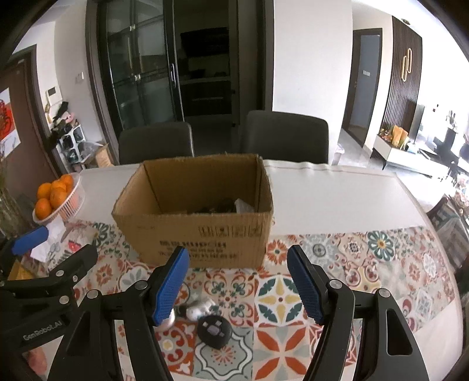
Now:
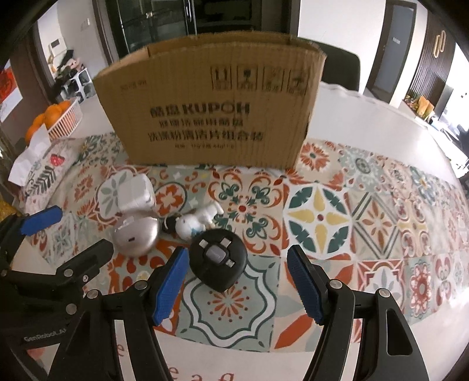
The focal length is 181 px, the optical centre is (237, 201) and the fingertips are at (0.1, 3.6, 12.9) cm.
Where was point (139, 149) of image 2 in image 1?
[150, 255]
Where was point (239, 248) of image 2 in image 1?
[227, 325]
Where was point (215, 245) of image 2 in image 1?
[212, 325]
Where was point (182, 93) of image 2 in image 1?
[181, 236]
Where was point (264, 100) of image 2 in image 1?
[234, 241]
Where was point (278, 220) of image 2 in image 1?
[251, 304]
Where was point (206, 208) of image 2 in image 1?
[204, 303]
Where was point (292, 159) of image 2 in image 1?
[258, 263]
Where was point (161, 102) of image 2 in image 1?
[167, 239]
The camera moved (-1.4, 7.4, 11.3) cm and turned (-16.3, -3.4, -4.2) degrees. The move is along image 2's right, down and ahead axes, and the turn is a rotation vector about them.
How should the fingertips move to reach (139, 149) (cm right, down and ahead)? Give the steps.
In image 1: (150, 255)
Lens distortion: too large to triangulate
Depth ≈ 20.9 cm
Right of the camera ≈ -13.1 cm
Down from the camera ≈ -7.0 cm
Offset = (right, down, depth) - fingertips = (-13.1, -7.0, 20.9) - (0.1, 3.6, 12.9) = (-13.2, -10.6, 8.0) cm
Between the fingers? no
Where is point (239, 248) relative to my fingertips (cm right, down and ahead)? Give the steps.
In image 1: (227, 325)
Lens distortion: too large to triangulate
Depth ≈ 15.6 cm
Right of the camera = (x - centre x) × depth / focal length = (239 - 237) × 15.6 / 181 = 0.2 cm
Down from the camera = (y - centre y) × depth / focal length = (248 - 201) × 15.6 / 181 = 4.1 cm
Offset = (right, down, depth) - fingertips = (0.2, 4.1, 15.6) - (0.1, 3.6, 12.9) = (0.1, 0.5, 2.7) cm
Between the fingers? no
